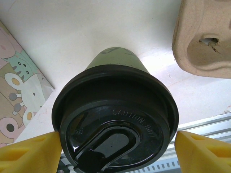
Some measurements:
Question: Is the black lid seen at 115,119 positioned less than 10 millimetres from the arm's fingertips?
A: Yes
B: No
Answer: B

